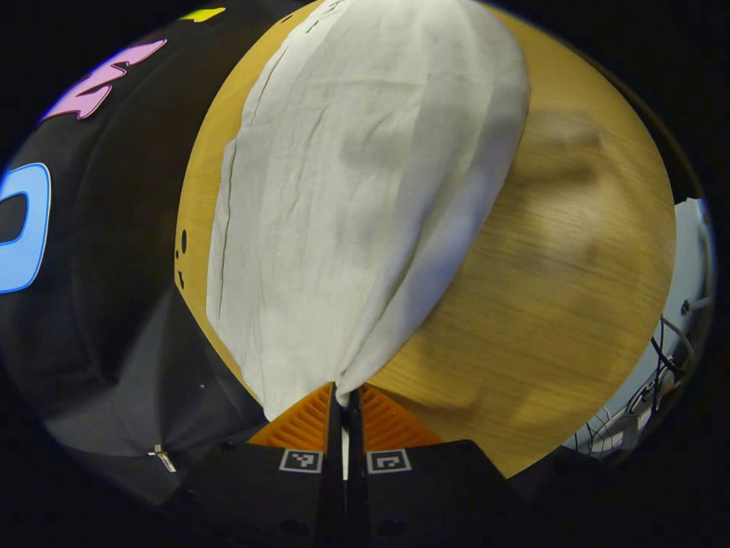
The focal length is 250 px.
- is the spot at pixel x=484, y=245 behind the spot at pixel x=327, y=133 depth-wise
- Nope.
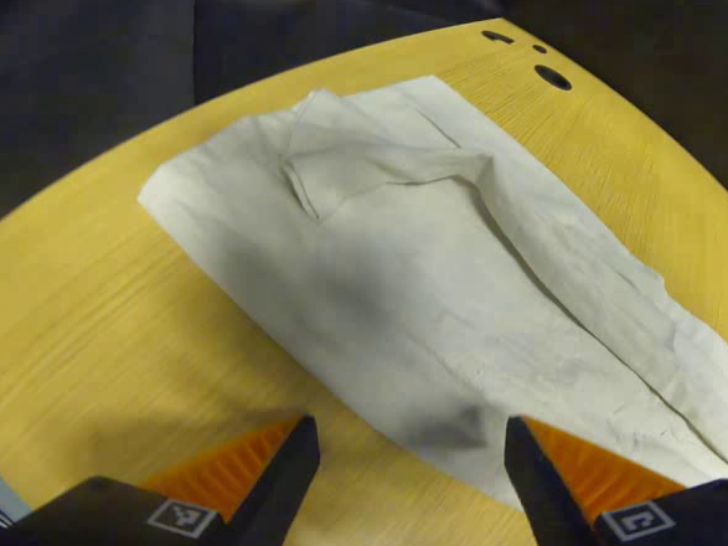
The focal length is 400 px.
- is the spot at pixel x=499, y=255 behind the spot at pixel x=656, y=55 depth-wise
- Nope.
